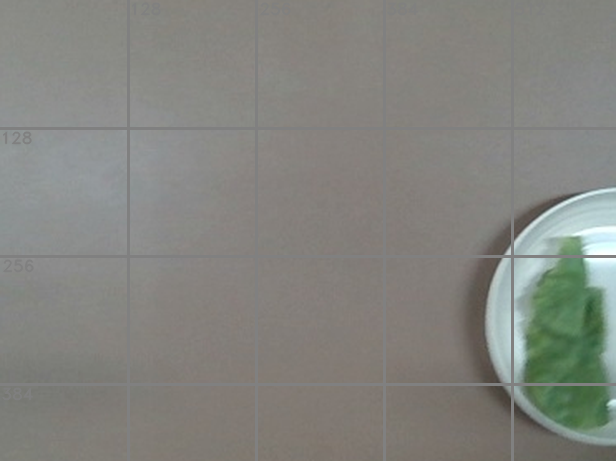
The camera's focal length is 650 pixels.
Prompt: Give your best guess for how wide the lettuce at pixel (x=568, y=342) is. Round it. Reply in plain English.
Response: It measures about 2 inches.

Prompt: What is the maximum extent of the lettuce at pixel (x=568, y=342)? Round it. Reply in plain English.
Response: It's 6 inches long.

